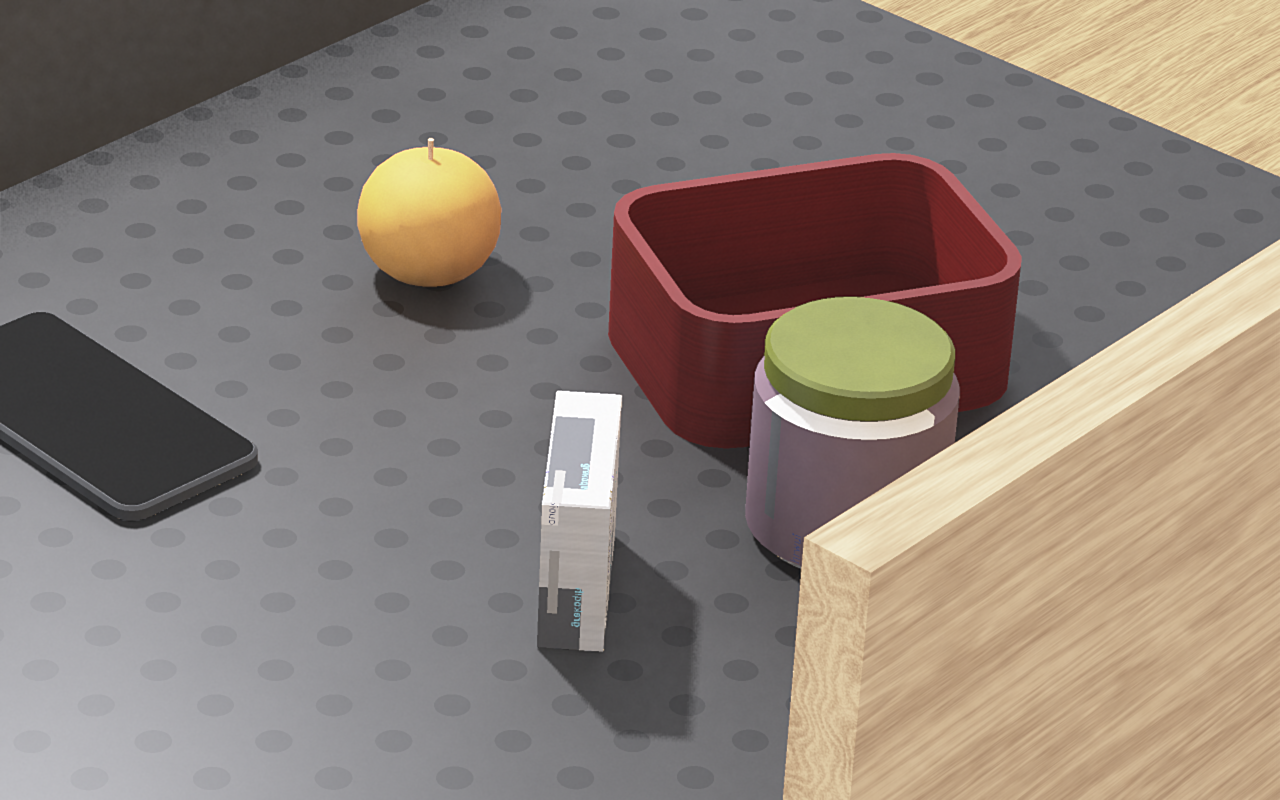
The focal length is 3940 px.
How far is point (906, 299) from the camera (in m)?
1.75
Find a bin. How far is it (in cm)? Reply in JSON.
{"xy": [796, 263], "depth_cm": 187.0}
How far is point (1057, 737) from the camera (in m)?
1.01
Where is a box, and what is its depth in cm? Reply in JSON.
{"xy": [578, 521], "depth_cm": 159.0}
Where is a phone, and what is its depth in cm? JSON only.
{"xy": [108, 422], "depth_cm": 174.0}
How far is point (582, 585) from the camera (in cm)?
160.7
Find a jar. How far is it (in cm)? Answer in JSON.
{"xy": [843, 413], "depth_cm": 163.2}
